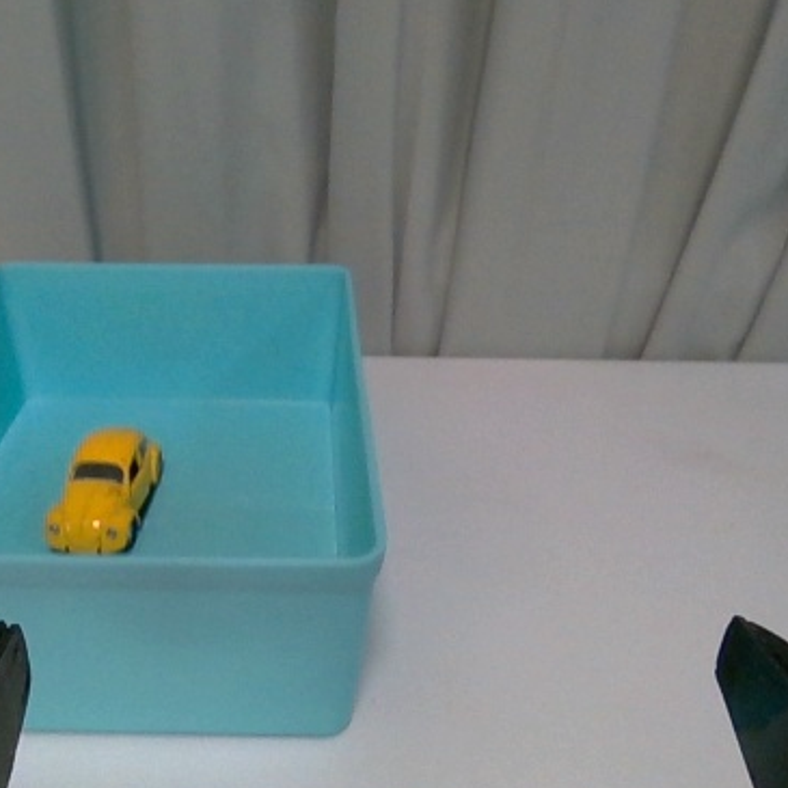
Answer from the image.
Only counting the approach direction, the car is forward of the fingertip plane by 31.0 centimetres.
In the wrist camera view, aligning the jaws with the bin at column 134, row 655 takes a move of 6.7 centimetres to the left and 17.2 centimetres down.
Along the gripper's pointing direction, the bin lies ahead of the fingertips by 17.8 centimetres.
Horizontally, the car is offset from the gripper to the left.
